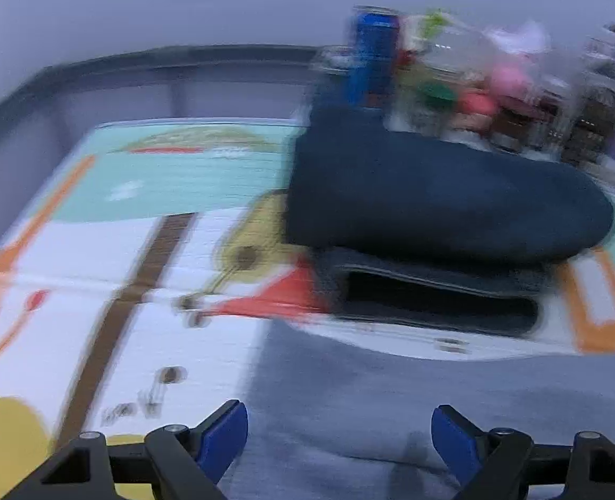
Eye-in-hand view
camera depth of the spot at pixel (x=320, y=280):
283 millimetres
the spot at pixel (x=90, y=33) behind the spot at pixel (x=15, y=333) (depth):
902 millimetres
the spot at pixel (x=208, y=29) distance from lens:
1147 millimetres
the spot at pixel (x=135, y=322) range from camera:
271 millimetres
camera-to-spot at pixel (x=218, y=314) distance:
276 millimetres
